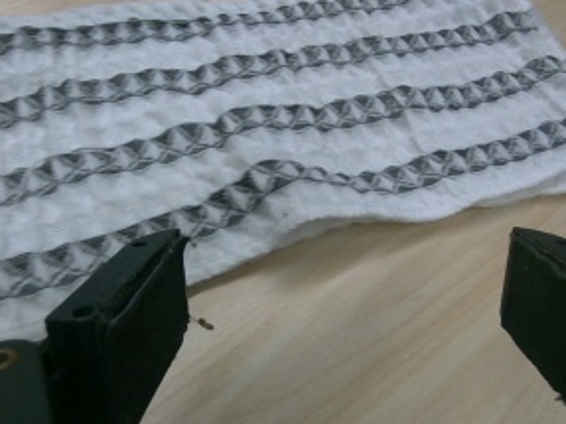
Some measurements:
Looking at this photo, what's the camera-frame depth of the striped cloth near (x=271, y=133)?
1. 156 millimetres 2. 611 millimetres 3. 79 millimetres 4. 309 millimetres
1
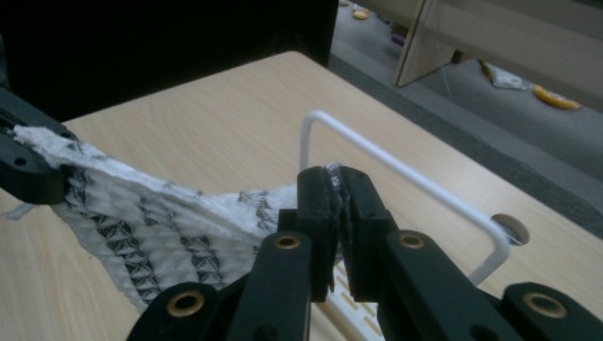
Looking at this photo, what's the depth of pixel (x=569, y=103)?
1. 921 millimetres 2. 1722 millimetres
2
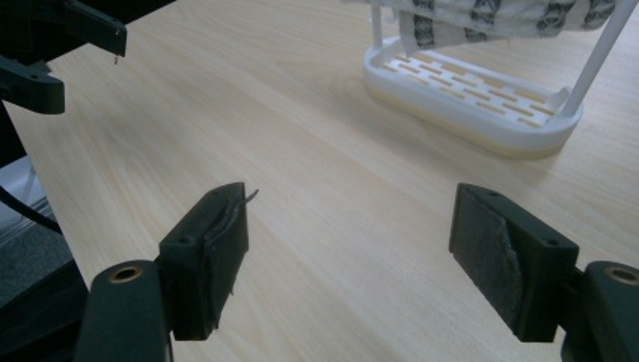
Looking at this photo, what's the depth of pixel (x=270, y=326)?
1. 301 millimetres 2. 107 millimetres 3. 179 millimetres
3
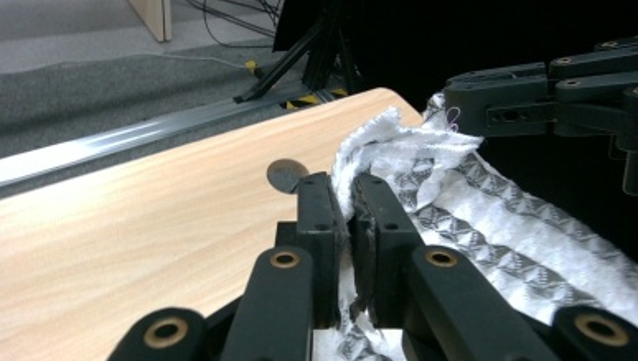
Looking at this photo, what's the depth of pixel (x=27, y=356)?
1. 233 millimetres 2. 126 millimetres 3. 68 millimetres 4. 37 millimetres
1
